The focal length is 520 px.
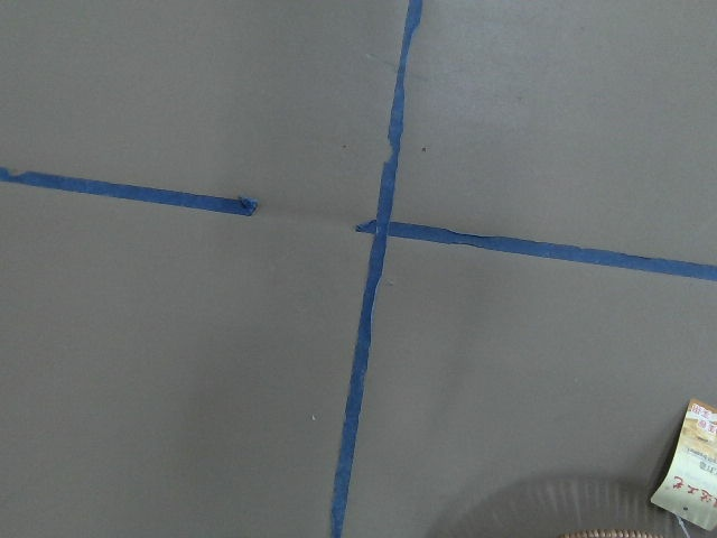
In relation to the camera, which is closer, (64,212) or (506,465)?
(506,465)

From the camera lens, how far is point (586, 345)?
0.34 metres

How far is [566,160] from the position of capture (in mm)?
351

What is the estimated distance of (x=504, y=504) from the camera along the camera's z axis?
338 millimetres

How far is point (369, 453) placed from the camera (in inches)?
13.58

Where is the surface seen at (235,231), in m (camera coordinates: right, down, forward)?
(-0.086, -0.025, 0.359)

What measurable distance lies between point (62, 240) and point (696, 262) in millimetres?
434

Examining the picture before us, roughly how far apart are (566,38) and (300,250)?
23.4 centimetres

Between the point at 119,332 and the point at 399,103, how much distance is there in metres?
0.25

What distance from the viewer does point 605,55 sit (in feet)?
1.16

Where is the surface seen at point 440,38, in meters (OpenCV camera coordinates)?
(0.056, -0.159, 0.360)

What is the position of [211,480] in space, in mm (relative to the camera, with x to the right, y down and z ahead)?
(-100, 144, 349)

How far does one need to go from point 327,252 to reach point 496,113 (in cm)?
15.0

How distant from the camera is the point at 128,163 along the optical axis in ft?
1.20

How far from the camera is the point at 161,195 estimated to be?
363mm

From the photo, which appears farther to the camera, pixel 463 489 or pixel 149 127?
pixel 149 127

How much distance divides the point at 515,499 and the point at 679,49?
322mm

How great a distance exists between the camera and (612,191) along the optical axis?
1.142ft

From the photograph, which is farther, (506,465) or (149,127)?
(149,127)

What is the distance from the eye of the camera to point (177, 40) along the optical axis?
370 millimetres

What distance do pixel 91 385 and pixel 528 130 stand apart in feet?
1.14
